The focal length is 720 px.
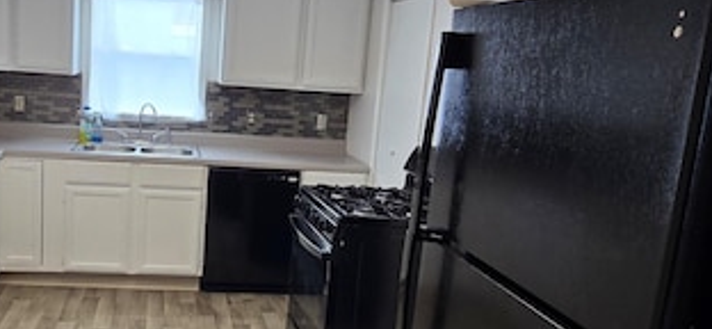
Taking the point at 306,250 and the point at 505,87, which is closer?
the point at 505,87

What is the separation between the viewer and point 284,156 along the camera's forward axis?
490cm

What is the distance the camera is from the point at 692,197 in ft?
2.76

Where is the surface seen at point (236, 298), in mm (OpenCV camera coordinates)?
(-759, 841, 4426)

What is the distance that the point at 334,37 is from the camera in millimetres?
4815

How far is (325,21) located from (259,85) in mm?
600

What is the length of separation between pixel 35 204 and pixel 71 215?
0.22 meters

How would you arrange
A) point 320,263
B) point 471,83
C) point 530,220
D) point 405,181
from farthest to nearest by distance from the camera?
point 405,181
point 320,263
point 471,83
point 530,220

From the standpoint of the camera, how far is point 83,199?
13.6ft

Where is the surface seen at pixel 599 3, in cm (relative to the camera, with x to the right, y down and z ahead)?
(31, -21, 102)

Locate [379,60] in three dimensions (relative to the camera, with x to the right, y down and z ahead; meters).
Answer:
(0.13, -0.64, 4.59)

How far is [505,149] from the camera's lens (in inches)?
48.9

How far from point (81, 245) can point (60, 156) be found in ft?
1.84

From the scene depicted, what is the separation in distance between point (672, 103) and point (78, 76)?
4.40m

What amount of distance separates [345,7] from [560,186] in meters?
3.89

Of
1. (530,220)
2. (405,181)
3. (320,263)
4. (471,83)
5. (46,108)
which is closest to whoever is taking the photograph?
(530,220)

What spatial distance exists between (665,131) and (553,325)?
1.09 feet

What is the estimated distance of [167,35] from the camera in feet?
15.8

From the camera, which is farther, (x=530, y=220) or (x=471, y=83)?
(x=471, y=83)

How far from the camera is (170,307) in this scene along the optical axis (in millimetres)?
4128

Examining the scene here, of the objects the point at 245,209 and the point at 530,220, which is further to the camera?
the point at 245,209

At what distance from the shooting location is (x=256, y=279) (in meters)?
4.49

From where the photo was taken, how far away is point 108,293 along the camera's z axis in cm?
425
